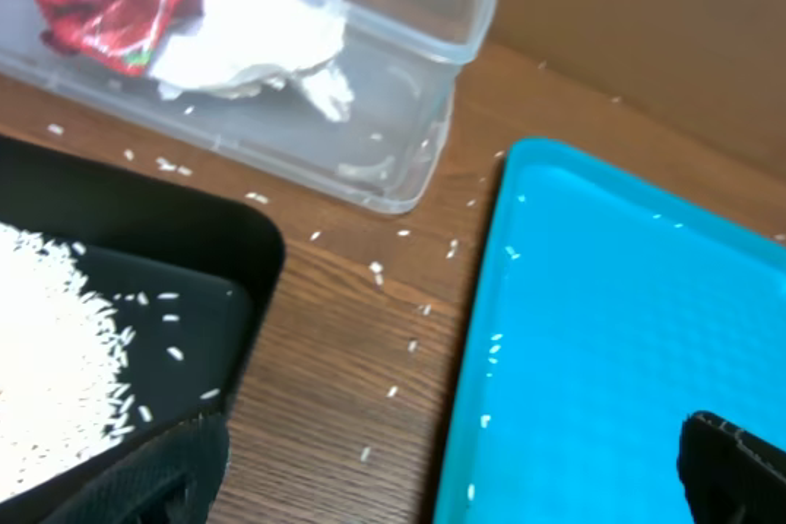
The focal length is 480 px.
### Am I to the right of the black tray at (x=177, y=240), meaning I should slide left? (yes/no)
yes

### Under 20 cm from my fingertips to the teal tray at (x=653, y=318)? (yes/no)
no

### Please estimate how far the black tray at (x=177, y=240) lies ahead of the gripper tips along its pointing axis.
11.1 cm

